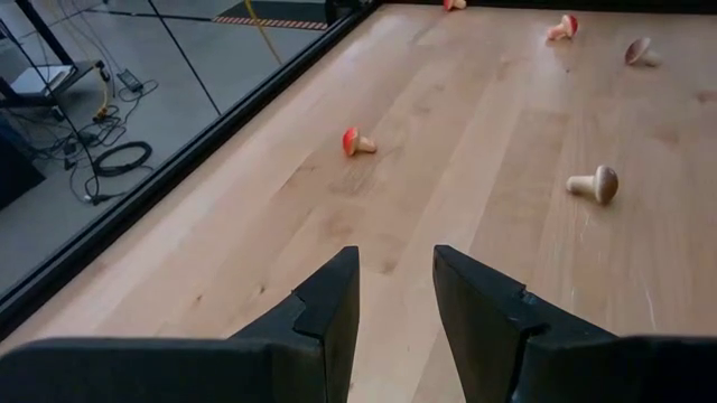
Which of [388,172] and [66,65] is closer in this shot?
[388,172]

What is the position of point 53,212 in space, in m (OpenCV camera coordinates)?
(-1.593, 0.036, 1.856)

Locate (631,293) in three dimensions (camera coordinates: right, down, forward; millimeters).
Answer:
(181, 60, 241)

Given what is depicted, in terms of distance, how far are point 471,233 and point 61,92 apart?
3.39m

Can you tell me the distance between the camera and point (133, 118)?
241.3 centimetres

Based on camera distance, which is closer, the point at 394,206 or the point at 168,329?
the point at 168,329

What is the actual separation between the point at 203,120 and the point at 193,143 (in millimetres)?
2080

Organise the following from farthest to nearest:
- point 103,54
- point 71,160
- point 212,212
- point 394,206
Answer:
point 103,54, point 71,160, point 212,212, point 394,206

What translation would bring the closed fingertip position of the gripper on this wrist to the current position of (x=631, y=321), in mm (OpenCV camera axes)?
(162, 55, 119)

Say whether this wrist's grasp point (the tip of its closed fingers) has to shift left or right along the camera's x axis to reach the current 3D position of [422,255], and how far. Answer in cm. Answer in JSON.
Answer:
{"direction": "right", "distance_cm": 3.8}

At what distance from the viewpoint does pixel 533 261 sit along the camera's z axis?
26.7 centimetres

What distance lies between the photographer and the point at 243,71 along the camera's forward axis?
103.28 inches

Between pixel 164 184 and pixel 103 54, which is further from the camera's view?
pixel 103 54

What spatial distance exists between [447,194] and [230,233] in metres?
0.20

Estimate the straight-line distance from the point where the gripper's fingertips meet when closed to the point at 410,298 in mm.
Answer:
161

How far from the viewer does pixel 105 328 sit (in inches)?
10.94

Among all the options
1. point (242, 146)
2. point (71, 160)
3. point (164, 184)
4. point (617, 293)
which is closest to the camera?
point (617, 293)

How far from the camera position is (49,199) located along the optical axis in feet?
6.34

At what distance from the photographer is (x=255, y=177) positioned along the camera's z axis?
0.38 metres

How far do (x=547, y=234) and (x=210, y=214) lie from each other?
0.30 m

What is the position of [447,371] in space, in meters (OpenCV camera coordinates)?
(0.053, 0.103, 0.224)

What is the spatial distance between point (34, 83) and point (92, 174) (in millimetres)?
1133

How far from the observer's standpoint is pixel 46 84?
8.192ft

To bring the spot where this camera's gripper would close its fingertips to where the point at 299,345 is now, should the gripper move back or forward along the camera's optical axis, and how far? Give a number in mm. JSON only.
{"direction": "back", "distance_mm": 61}

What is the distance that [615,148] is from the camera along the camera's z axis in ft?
1.10

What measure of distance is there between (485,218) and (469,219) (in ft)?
0.04

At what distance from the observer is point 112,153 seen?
213.7 centimetres
